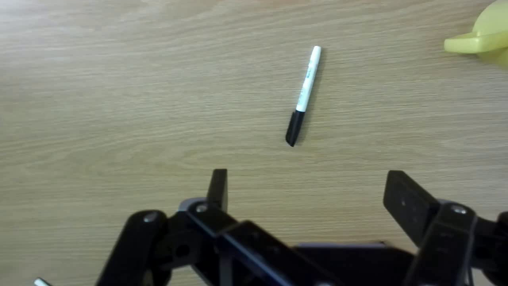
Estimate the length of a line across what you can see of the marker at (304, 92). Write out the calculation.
Physical size ~ 13.7 cm
Edges: (289, 144), (319, 46)
Size in pixels = sqrt((319 - 289)**2 + (144 - 46)**2) = 102 px
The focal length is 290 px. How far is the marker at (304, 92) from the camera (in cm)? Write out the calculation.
Depth = focal length * physical size / size in pixels = 290 * 13.7 / 102 = 39.0 cm
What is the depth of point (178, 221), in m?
0.114
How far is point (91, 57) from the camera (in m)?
0.383
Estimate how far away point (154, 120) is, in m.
0.412
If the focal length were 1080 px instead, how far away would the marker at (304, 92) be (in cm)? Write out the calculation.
Depth = focal length * physical size / size in pixels = 1080 * 13.7 / 102 = 145.1 cm
